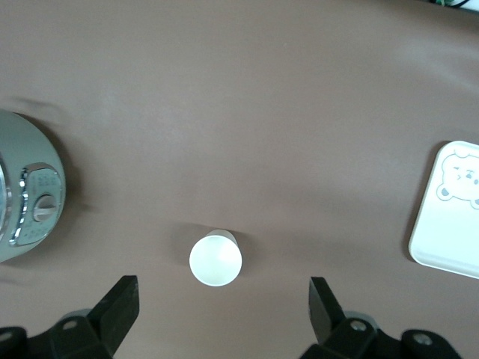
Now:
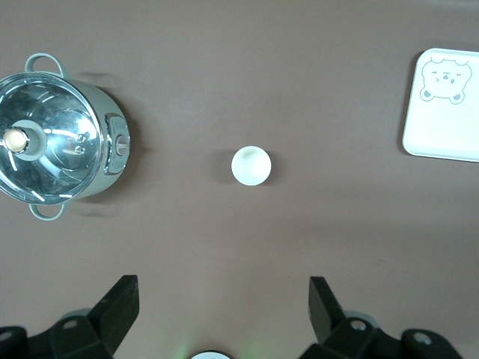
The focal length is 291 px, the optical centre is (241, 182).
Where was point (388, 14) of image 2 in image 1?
[411, 90]
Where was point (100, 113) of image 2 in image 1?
[16, 166]
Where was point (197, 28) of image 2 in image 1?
[175, 66]
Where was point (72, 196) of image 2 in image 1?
out of view
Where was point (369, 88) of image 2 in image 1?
[377, 174]
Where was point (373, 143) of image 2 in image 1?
[373, 242]
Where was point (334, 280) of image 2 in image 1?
out of view
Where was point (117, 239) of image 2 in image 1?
[30, 315]
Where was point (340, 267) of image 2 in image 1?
out of view
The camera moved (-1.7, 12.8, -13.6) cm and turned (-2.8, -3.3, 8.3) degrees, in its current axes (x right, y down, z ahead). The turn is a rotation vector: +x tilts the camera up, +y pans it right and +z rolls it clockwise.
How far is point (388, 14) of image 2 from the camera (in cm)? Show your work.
Match in image 1: (411, 90)
Lens distortion: small
Corrected for the turn = (411, 90) rotated by (2.8, 3.3, -8.3) degrees = (421, 44)
Disparity in x = 421 - 388 = 33 px
Pixels from centre = 421 - 241 = 180 px
Depth = (focal length * move right - pixels from centre * move ahead) / disparity = (291 * (-1.7) - 180 * (-13.6)) / 33 = (-494.7 - (-2448)) / 33 = 1953.3 / 33 = 59.2 cm
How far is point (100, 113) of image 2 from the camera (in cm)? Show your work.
Match in image 1: (16, 166)
Lens distortion: small
Corrected for the turn = (16, 166) rotated by (2.8, 3.3, -8.3) degrees = (40, 183)
Disparity in y = 183 - 113 = 70 px
Pixels from centre = 183 - 182 = 1 px
Depth = (focal length * move down - pixels from centre * move ahead) / disparity = (291 * 12.8 - 1 * (-13.6)) / 70 = (3724.8 - (-13.6)) / 70 = 3738.4 / 70 = 53.4 cm
